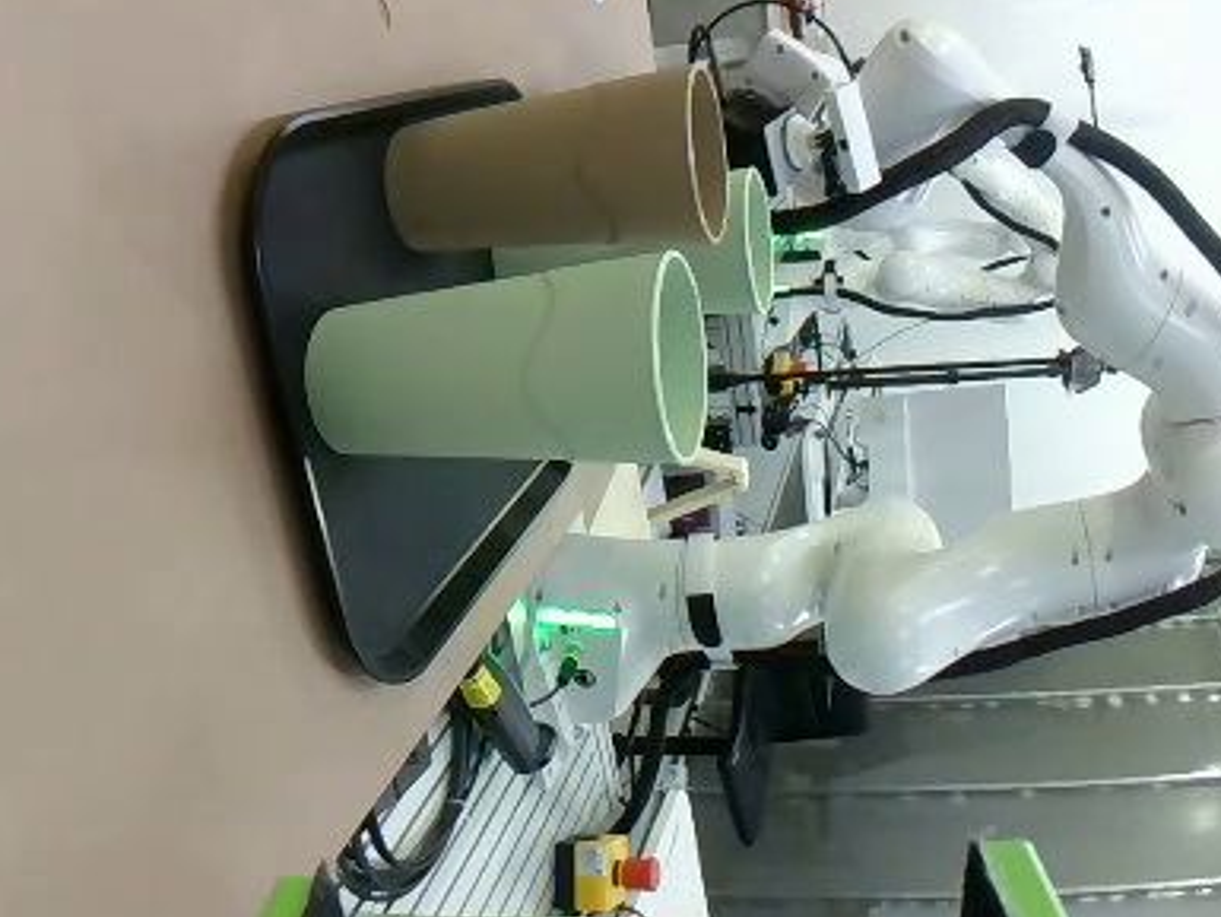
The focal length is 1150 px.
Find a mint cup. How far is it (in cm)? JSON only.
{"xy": [578, 360], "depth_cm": 41.6}
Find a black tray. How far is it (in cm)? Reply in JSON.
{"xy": [410, 534], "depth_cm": 59.6}
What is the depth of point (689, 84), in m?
0.471
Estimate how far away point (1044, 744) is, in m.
4.162
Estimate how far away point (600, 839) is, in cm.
110.1
